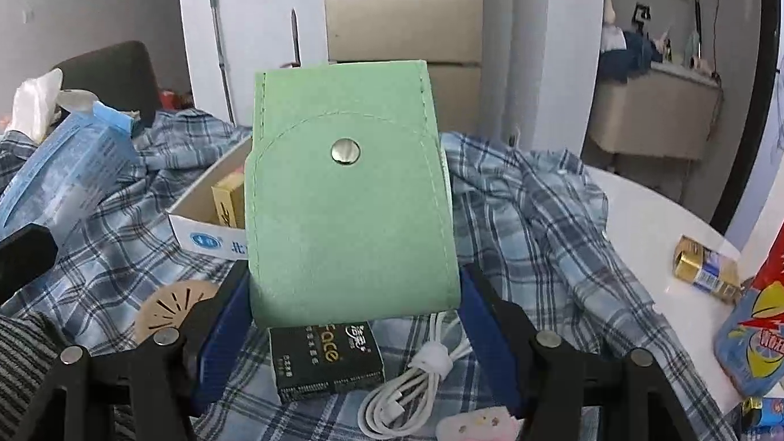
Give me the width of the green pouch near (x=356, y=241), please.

~7.0 centimeters

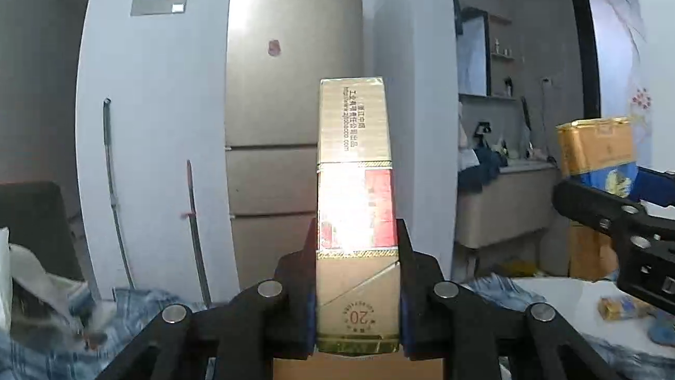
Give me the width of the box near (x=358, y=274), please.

~2.2 centimeters

